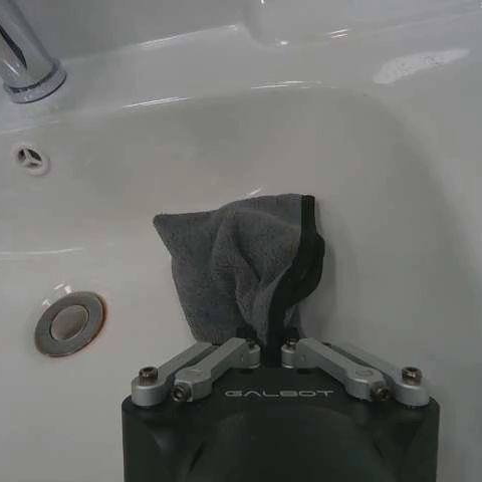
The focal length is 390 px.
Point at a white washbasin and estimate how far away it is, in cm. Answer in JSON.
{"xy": [71, 233], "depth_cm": 32.5}
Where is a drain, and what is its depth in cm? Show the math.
Location: (71, 321)
Edge pixels: (42, 352), (97, 296)
Size in the image = √((97 - 42)² + (352 - 296)²) = 78 px
Physical size ≈ 5.9 cm
Depth = focal length × physical size / size in the image = 390 × 5.9 / 78 = 29.5 cm
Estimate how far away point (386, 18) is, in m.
0.256
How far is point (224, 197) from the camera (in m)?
0.289
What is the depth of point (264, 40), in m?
0.283
